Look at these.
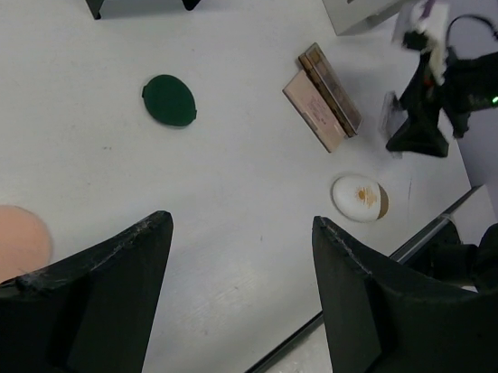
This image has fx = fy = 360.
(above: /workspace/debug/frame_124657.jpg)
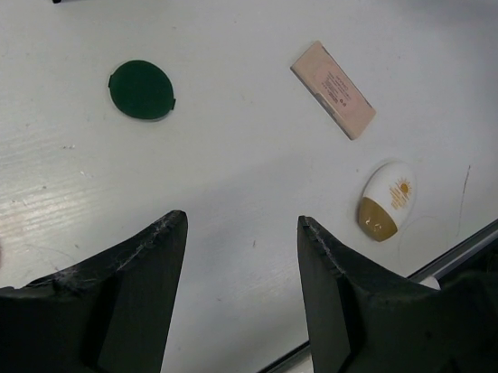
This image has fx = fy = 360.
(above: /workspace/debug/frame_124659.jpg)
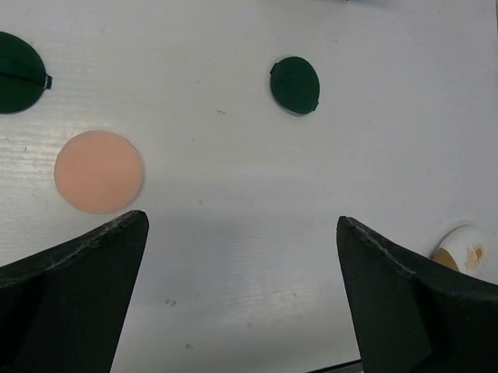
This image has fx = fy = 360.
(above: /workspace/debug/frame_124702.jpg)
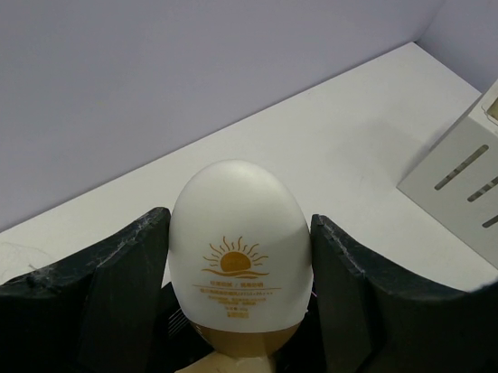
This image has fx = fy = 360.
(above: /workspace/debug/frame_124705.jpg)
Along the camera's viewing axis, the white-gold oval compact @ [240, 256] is 13.4 cm out.
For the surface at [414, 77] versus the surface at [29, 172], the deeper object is the surface at [414, 77].
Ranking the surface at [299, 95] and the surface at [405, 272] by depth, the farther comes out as the surface at [299, 95].
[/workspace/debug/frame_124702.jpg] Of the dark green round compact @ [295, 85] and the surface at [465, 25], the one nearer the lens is the dark green round compact @ [295, 85].
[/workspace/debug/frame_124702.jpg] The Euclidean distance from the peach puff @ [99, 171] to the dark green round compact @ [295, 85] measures 18.2 cm.
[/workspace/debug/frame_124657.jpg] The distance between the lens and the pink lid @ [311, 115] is 44.4 cm.
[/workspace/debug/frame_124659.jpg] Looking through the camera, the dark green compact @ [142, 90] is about 29.8 cm away.
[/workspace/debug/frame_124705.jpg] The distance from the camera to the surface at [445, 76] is 59.8 cm.
